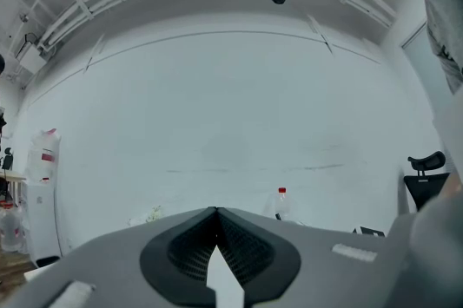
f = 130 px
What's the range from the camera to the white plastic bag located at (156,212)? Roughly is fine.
56 centimeters
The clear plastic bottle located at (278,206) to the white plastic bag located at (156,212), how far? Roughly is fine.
57 centimeters
